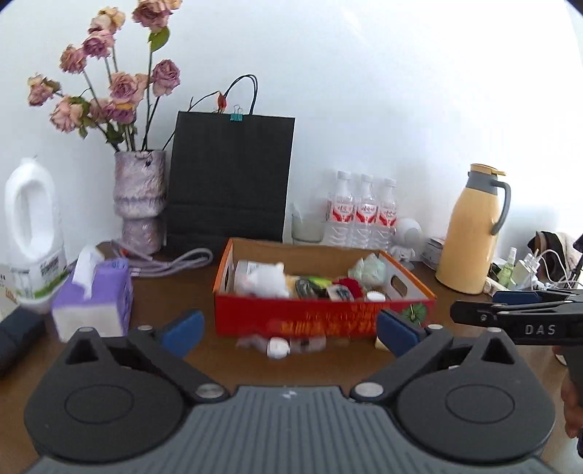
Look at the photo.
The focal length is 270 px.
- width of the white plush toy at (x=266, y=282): 0.057 m
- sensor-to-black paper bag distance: 0.527 m
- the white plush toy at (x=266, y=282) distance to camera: 0.328 m
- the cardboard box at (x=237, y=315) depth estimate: 0.333 m
